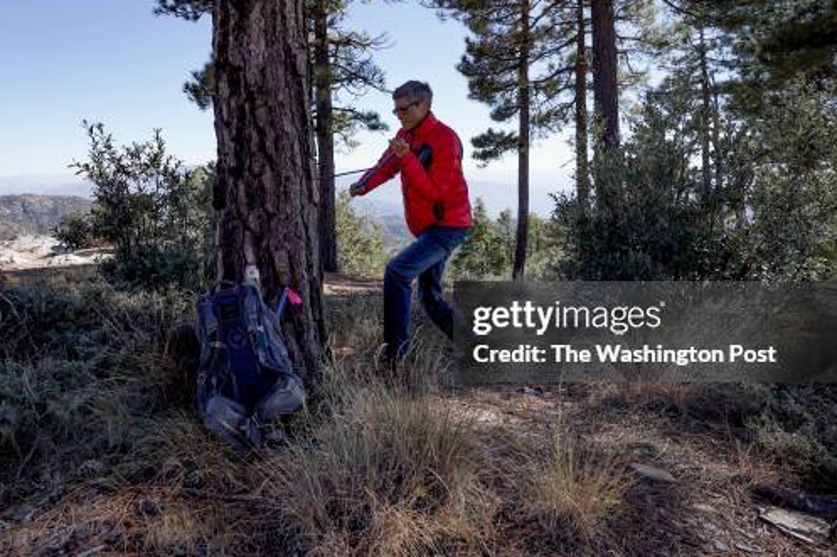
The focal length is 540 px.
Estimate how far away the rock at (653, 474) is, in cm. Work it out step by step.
Opposite edges: (630, 467), (676, 480)
Real span ~ 20.3 cm
Span in pixels = sqrt((676 - 630)**2 + (480 - 467)**2) = 48 px
Depth = focal length * real span / span in pixels = 540 * 20.3 / 48 = 228.4 cm
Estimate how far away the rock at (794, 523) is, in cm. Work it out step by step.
Opposite edges: (758, 513), (829, 534)
Real span ~ 28.5 cm
Span in pixels = sqrt((829 - 758)**2 + (534 - 513)**2) = 74 px
Depth = focal length * real span / span in pixels = 540 * 28.5 / 74 = 208.0 cm
